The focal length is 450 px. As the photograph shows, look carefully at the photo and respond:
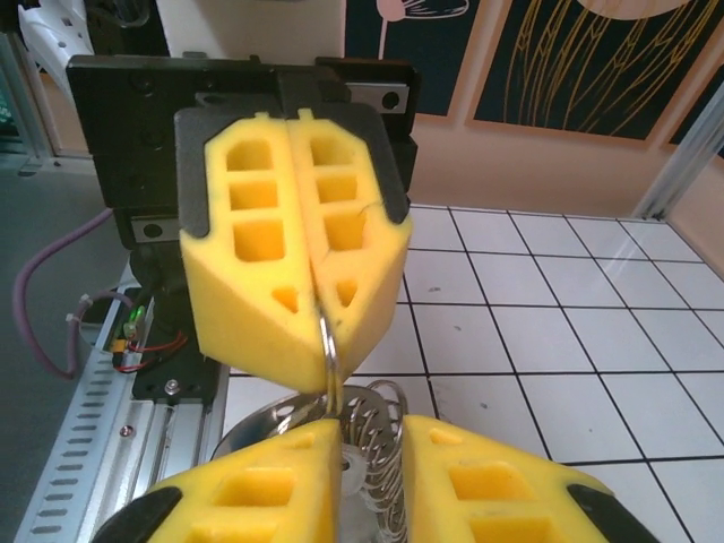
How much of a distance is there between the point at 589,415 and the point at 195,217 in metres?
0.478

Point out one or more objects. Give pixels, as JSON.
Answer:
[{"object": "pale metal coil", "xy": [381, 458]}, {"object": "keyring", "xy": [330, 361]}]

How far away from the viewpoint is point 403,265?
0.102 metres

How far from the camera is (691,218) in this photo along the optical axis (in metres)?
0.771

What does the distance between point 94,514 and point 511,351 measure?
0.416 metres

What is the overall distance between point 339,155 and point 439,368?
389mm

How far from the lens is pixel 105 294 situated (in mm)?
462

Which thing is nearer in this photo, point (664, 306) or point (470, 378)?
point (470, 378)

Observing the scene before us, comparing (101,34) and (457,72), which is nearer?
(101,34)

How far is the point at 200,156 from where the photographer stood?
100mm

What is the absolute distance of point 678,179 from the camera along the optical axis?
77.7 cm

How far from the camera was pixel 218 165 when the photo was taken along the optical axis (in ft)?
0.323

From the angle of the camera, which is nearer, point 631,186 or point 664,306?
point 664,306

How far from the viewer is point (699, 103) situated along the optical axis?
70.2 cm

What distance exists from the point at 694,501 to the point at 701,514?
1.0cm

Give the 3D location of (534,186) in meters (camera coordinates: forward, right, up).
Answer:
(0.769, 0.299, 0.156)

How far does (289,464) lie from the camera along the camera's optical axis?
0.233ft

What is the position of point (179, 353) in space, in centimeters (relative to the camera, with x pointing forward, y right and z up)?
(42.5, -17.4, -7.4)
